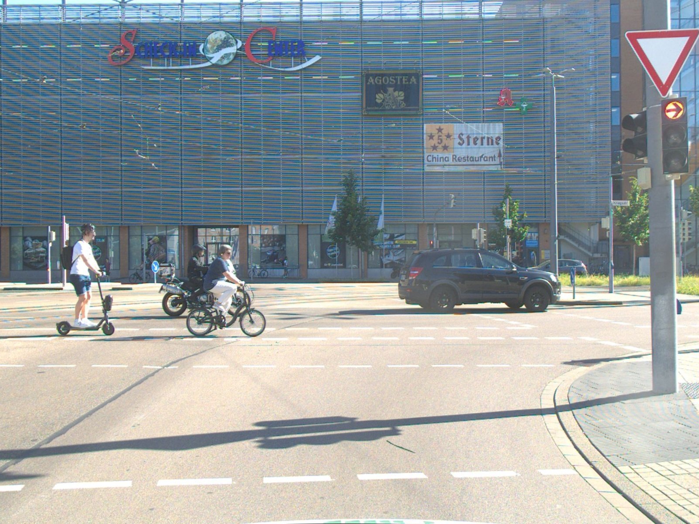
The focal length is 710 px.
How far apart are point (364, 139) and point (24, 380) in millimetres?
55619

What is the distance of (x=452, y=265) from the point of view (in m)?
20.9

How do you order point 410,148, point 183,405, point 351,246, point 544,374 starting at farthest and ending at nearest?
point 410,148
point 351,246
point 544,374
point 183,405

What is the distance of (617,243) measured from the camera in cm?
6829

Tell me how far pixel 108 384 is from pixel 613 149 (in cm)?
6740

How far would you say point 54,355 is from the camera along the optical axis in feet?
34.6

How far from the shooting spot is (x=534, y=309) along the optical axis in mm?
20045

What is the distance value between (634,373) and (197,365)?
236 inches

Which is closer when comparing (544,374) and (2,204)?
(544,374)

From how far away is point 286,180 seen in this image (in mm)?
62531

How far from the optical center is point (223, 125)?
62.6 m

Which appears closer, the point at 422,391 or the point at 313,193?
the point at 422,391

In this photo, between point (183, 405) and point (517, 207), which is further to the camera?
point (517, 207)

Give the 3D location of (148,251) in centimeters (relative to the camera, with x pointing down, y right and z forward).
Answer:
(-93, -1807, 6328)

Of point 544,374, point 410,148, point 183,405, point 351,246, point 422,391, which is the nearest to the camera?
point 183,405

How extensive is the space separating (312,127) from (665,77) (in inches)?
2193

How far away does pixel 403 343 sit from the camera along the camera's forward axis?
12691mm

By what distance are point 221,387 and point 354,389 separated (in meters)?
1.57

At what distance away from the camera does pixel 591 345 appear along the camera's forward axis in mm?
12640

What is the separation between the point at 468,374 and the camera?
961cm

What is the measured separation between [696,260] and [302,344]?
61.6 meters

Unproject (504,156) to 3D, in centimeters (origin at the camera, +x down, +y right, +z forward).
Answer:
(-894, 1376, 6256)

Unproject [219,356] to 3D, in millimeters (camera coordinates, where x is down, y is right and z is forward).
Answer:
(1397, -2031, 10966)
